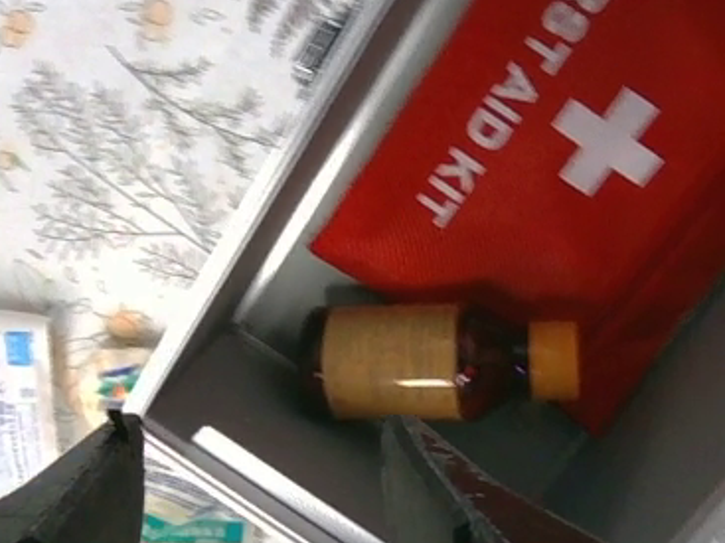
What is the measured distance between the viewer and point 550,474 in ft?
1.168

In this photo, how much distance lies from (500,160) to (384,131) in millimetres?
52

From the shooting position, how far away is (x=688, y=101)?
0.305m

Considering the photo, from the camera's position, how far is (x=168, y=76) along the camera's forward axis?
350 millimetres

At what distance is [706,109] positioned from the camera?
30.5cm

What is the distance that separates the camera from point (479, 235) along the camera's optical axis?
323 mm

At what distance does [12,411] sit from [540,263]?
0.232 m

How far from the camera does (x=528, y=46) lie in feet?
1.009

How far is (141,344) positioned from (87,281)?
37 millimetres

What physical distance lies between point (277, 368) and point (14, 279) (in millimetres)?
128

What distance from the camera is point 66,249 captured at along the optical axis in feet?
1.207

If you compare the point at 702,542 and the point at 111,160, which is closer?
the point at 702,542

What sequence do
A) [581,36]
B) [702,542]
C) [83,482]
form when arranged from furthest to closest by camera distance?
[581,36]
[702,542]
[83,482]

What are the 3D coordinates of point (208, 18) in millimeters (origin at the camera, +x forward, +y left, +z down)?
(344, 62, -101)

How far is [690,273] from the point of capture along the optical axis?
0.322m

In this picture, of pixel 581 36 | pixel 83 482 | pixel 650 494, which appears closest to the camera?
pixel 83 482

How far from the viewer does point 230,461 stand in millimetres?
259

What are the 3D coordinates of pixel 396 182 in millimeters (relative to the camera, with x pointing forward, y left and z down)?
(325, -11, -33)

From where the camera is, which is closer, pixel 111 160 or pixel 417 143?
pixel 417 143

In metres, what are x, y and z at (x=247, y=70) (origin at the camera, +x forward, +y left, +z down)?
(0.346, 0.047, -0.081)

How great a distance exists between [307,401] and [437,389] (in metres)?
0.053

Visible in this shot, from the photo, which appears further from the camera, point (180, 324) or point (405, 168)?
point (405, 168)

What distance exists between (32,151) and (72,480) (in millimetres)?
288
